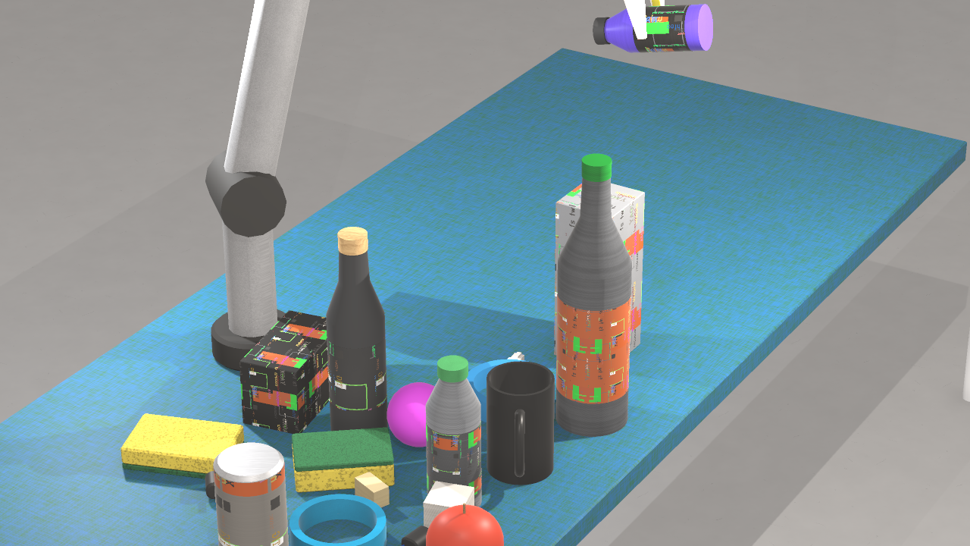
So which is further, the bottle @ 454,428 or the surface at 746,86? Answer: surface at 746,86
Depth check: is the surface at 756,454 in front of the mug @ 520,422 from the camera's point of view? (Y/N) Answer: N
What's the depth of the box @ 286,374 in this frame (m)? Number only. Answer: 2.46
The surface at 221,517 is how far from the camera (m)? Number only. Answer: 2.23
